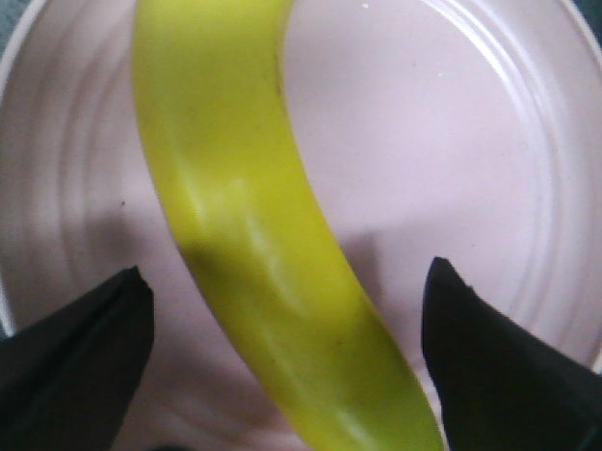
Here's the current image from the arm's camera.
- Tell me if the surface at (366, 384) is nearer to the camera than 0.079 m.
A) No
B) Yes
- A)
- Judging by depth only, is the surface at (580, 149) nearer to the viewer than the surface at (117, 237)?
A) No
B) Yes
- A)
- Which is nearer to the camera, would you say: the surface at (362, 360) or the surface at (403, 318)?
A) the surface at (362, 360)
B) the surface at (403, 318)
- A)
